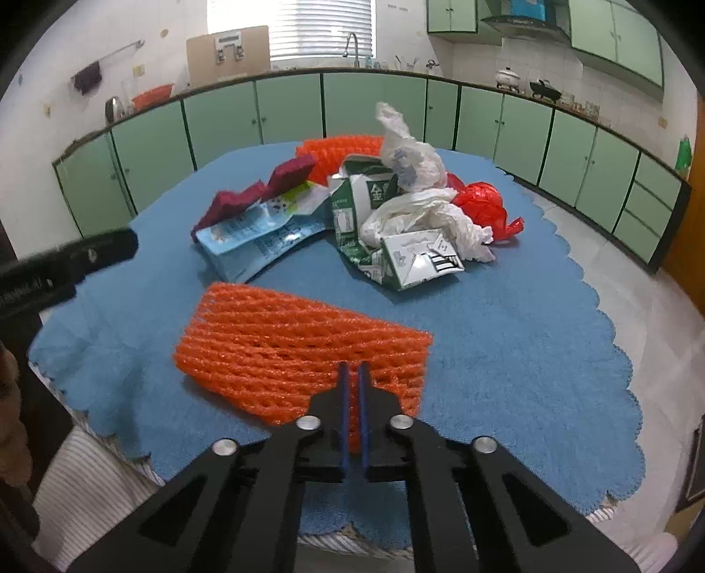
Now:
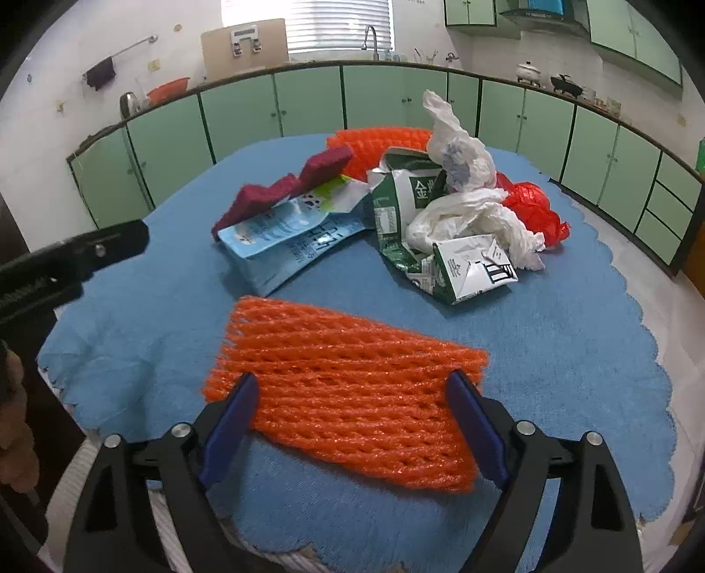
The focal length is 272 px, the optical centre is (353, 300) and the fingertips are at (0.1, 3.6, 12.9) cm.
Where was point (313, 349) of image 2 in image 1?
[272, 327]
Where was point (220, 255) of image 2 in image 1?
[198, 255]
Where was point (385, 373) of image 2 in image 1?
[335, 349]
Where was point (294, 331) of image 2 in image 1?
[256, 311]
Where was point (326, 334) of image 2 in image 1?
[284, 314]
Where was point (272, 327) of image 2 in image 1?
[238, 307]
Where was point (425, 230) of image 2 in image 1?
[376, 227]
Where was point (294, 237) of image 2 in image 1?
[261, 236]
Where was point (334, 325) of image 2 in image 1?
[290, 306]
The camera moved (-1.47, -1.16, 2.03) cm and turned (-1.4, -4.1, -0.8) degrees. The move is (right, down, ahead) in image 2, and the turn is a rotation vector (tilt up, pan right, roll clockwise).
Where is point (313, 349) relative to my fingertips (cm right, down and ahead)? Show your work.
Match in image 1: (272, 327)
Lens distortion: small
Corrected for the turn = (272, 327) rotated by (1.4, 4.1, 0.8) degrees = (293, 319)
Parallax in y = 319 - 349 = -30 px
Pixels from centre = 319 - 300 = 19 px
Depth = (focal length × move down - pixels from centre × move ahead) / parallax = (272 × (-1.16) - 19 × 2.03) / (-30) = (-315.52 - 38.57) / (-30) = -354.09 / (-30) = 11.8 cm
Right of the camera = (x - centre x) × depth / focal length = (313 - 353) × 11.8 / 272 = -1.7 cm
Down from the camera = (y - centre y) × depth / focal length = (349 - 300) × 11.8 / 272 = 2.1 cm
Offset = (right, down, depth) - fingertips = (-1.7, 2.1, 11.8) - (0.1, 3.6, 12.9) = (-1.8, -1.5, -1.1) cm
Between the fingers? maybe
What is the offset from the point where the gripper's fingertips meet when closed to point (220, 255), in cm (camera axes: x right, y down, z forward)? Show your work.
Match in image 1: (198, 255)
Lens distortion: too large to triangulate
Depth ≈ 20.6 cm
Right of the camera ≈ -11.1 cm
Down from the camera ≈ -3.8 cm
Offset = (right, down, depth) - fingertips = (-11.1, -3.8, 20.6) - (0.1, 3.6, 12.9) = (-11.2, -7.4, 7.7) cm
Between the fingers? no
